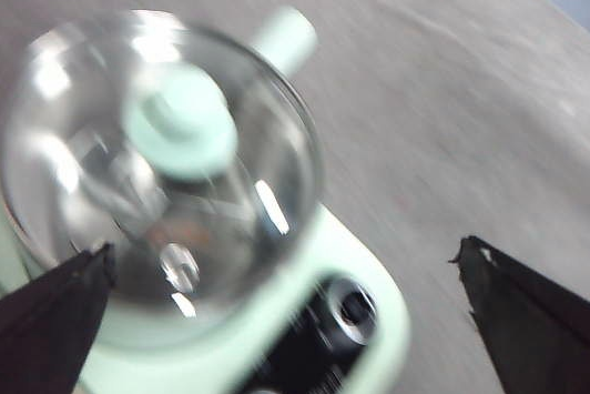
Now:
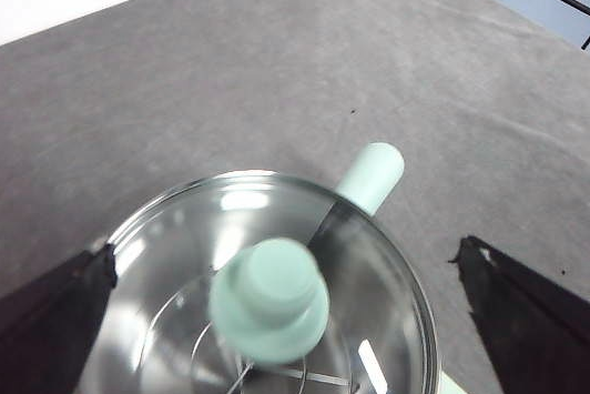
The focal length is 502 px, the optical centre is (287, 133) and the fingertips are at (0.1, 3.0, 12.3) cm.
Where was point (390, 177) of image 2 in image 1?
[303, 45]
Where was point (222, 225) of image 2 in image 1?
[137, 70]
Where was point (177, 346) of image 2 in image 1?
[96, 173]
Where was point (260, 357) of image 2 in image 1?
[171, 168]
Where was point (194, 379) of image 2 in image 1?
[113, 210]
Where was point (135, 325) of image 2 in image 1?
[57, 155]
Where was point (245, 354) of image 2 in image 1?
[158, 165]
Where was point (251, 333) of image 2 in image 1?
[163, 148]
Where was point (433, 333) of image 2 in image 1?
[320, 162]
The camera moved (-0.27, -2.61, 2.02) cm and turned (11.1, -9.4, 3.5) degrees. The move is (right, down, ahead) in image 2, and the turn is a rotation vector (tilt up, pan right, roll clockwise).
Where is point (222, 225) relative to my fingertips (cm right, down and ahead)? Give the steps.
Same point in image 1: (137, 70)
Lens distortion: small
Corrected for the turn = (137, 70) rotated by (-11.1, 9.4, -3.5) degrees = (223, 175)
Parallax in y = 175 − 225 = -50 px
Pixels from centre = 175 − 133 = 42 px
Depth = (focal length × move down − pixels from centre × move ahead) ÷ parallax = (502 × (-2.61) − 42 × 2.02) ÷ (-50) = (-1310.22 − 84.84) ÷ (-50) = -1395.06 ÷ (-50) = 27.9 cm
Right of the camera = (x − centre x) × depth ÷ focal length = (222 − 287) × 27.9 ÷ 502 = -3.6 cm
Down from the camera = (y − centre y) × depth ÷ focal length = (225 − 133) × 27.9 ÷ 502 = 5.1 cm
Offset = (right, down, depth) − fingertips = (-3.6, 5.1, 27.9) − (0.1, 3.0, 12.3) = (-3.7, 2.1, 15.6) cm
Is that point where the fingertips would close? no
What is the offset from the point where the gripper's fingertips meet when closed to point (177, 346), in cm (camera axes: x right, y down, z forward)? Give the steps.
Same point in image 1: (96, 173)
Lens distortion: small
Corrected for the turn = (96, 173) rotated by (-11.1, 9.4, -3.5) degrees = (186, 279)
Parallax in y = 279 − 346 = -67 px
Pixels from centre = 279 − 133 = 146 px
Depth = (focal length × move down − pixels from centre × move ahead) ÷ parallax = (502 × (-2.61) − 146 × 2.02) ÷ (-67) = (-1310.22 − 294.92) ÷ (-67) = -1605.14 ÷ (-67) = 24.0 cm
Right of the camera = (x − centre x) × depth ÷ focal length = (177 − 287) × 24.0 ÷ 502 = -5.3 cm
Down from the camera = (y − centre y) × depth ÷ focal length = (346 − 133) × 24.0 ÷ 502 = 10.2 cm
Offset = (right, down, depth) − fingertips = (-5.3, 10.2, 24.0) − (0.1, 3.0, 12.3) = (-5.4, 7.2, 11.7) cm
Is that point where the fingertips would close? no
